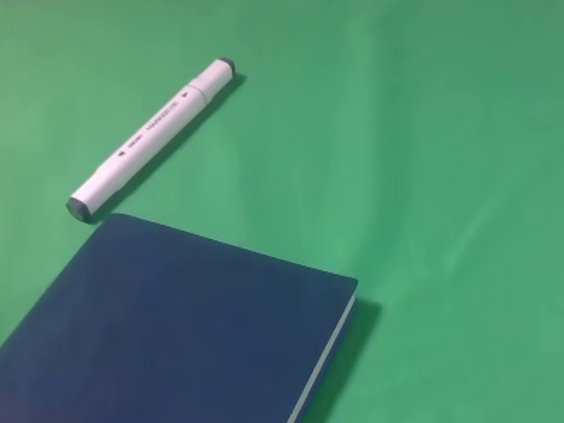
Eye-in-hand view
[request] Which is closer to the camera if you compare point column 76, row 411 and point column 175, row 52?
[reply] point column 76, row 411
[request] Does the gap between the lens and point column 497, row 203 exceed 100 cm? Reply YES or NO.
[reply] NO
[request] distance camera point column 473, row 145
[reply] 52.9 cm
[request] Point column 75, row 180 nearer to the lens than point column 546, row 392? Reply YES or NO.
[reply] NO
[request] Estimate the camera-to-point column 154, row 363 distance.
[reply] 42.1 cm
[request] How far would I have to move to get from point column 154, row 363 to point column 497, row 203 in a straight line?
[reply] 21.7 cm
